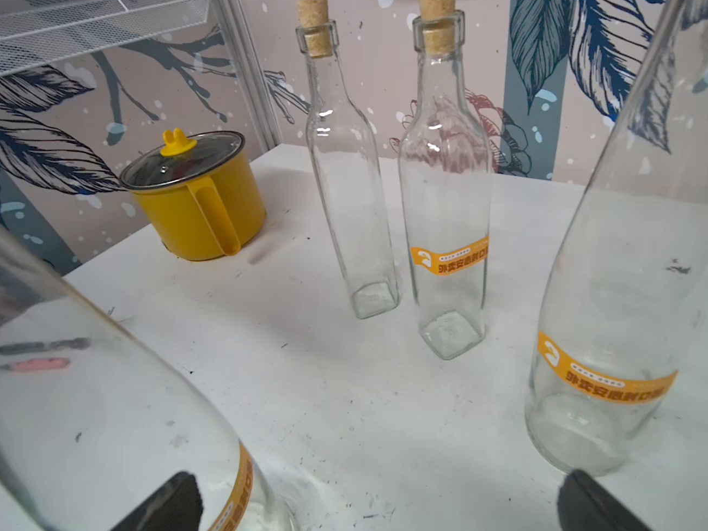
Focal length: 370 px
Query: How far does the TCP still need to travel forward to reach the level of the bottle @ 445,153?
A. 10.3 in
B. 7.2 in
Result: B
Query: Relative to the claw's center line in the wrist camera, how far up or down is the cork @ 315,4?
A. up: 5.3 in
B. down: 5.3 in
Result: A
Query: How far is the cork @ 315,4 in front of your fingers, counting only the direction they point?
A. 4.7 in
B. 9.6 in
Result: B
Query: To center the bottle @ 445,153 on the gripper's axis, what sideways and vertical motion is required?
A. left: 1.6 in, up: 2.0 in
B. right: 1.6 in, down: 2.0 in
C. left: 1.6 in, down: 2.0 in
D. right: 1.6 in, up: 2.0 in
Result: D
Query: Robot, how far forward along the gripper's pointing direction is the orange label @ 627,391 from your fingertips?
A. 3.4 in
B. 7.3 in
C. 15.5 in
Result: A
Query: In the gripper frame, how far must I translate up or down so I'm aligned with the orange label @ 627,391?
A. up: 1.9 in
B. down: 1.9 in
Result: B
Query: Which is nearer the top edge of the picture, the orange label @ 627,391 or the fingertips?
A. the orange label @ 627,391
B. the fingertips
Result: A
